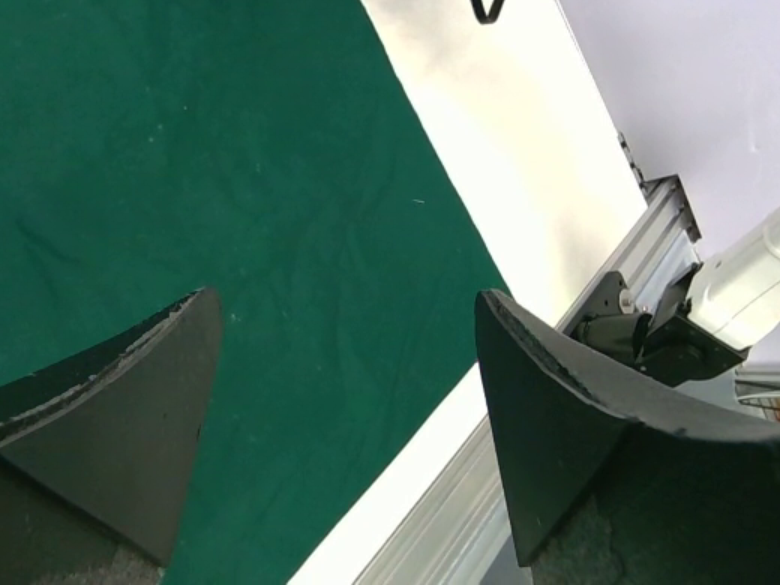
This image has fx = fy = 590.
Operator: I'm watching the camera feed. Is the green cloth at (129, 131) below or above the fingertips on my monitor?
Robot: above
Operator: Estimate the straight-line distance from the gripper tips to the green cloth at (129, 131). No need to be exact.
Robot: 25 centimeters
